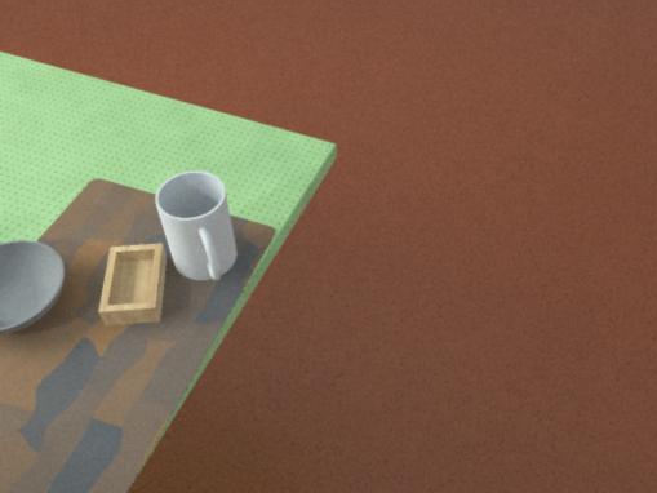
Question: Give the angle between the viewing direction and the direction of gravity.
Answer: 40 degrees

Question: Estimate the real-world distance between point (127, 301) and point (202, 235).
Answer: 13.1 cm

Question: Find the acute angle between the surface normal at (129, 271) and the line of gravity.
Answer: 0 degrees

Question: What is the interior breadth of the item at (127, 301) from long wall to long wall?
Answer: 4.5 cm

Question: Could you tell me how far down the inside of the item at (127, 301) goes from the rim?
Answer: 1.9 cm

